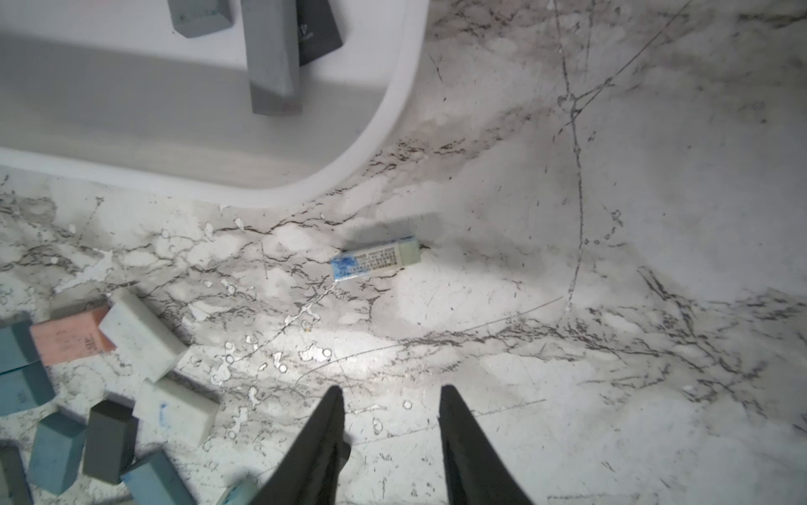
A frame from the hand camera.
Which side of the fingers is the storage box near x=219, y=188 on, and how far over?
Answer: Roughly 2.1 in to the left for the storage box near x=219, y=188.
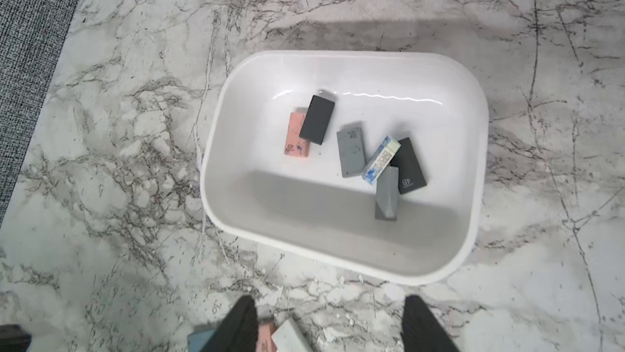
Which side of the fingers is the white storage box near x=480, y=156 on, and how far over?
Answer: Roughly 4.1 in to the right for the white storage box near x=480, y=156.
